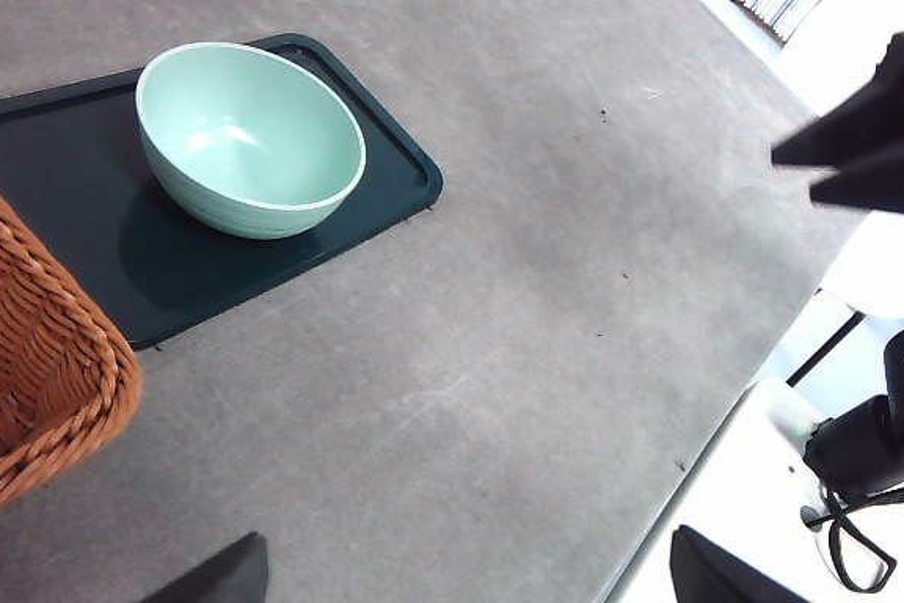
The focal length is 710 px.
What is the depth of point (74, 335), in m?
0.288
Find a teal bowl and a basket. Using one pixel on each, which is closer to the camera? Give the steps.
Teal bowl: pixel (251, 142), depth ≈ 45.0 cm
Basket: pixel (49, 376), depth ≈ 29.8 cm
Depths: 29.8 < 45.0
Answer: basket
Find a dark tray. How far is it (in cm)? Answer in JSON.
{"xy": [60, 149], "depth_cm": 39.1}
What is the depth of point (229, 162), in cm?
44.1
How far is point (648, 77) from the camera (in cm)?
74.3
